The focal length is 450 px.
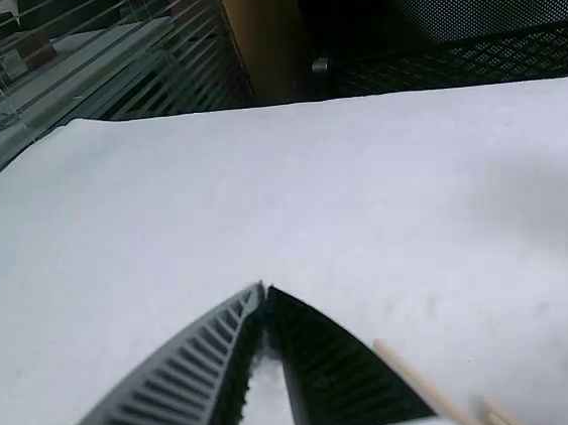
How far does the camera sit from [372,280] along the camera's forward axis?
279mm

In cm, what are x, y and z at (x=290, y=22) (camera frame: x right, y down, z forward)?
(1.5, -47.8, 114.4)

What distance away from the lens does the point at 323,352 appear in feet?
0.342

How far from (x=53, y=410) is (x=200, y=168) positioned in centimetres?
24.3

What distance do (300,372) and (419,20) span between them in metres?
0.702

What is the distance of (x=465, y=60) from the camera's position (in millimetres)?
691

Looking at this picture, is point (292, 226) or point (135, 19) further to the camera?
point (135, 19)

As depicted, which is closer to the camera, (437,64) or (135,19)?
(437,64)

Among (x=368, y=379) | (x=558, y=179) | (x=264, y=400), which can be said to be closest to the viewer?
(x=368, y=379)

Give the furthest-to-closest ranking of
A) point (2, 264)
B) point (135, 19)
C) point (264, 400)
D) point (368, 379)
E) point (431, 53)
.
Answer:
point (135, 19) → point (431, 53) → point (2, 264) → point (264, 400) → point (368, 379)

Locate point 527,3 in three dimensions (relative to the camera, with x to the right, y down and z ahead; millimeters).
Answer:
(332, -286, 616)

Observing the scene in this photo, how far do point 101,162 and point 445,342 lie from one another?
41.5cm

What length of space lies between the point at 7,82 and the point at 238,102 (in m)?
0.627

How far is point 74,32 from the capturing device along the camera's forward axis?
0.790 metres

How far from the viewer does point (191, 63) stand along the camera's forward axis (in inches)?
41.32

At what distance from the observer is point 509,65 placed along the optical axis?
2.197 feet

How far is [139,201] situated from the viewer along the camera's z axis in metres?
0.422

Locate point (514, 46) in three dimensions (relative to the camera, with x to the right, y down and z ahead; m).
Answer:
(0.333, -0.240, 0.655)

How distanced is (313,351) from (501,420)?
14.0 cm

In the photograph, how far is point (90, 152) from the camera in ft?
1.775

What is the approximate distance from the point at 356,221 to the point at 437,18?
48.9cm

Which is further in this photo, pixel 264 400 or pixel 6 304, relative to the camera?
pixel 6 304

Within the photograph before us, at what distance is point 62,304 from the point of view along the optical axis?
336 millimetres
